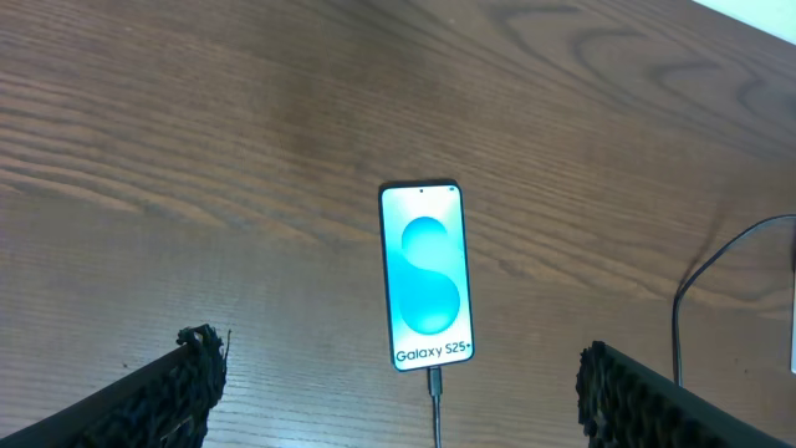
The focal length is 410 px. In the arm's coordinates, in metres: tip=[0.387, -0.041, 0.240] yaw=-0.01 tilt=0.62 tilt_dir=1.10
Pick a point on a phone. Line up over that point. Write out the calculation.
Phone: at (421, 204)
Going straight down, the gripper lands at: (308, 290)
Offset right in the picture ≈ 0.093 m
Offset up in the picture ≈ 0.074 m
Picture right, in the arm's axes = (cos(yaw), sin(yaw)) = (cos(-0.01), sin(-0.01)) = (1.000, -0.010)
Picture up, in the arm's axes = (-sin(yaw), cos(yaw)) = (0.010, 1.000)
Move = offset right × picture right + offset up × picture up = 0.093 × (1.000, -0.010) + 0.074 × (0.010, 1.000) = (0.094, 0.073) m
Goal = tip + move = (0.387, -0.041) + (0.094, 0.073) = (0.481, 0.032) m
Distance to move = √(0.094² + 0.073²) = 0.119 m
Lined up already (within 0.02 m)? 0.119 ≥ 0.02, so no
